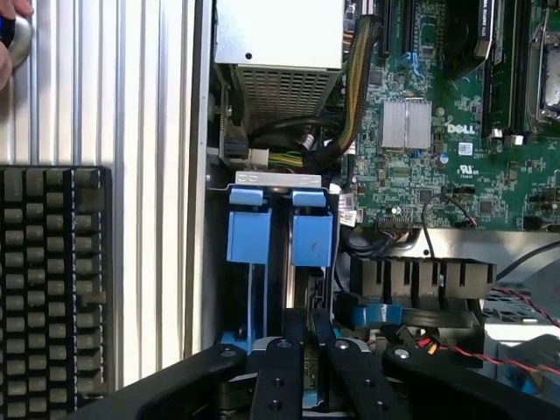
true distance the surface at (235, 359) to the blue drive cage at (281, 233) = 11.6 cm.
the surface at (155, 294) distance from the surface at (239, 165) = 19.4 cm.
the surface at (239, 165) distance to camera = 21.7 cm.
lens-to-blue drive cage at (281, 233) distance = 20.9 cm.
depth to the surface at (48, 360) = 30.6 cm.
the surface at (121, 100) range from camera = 33.4 cm.
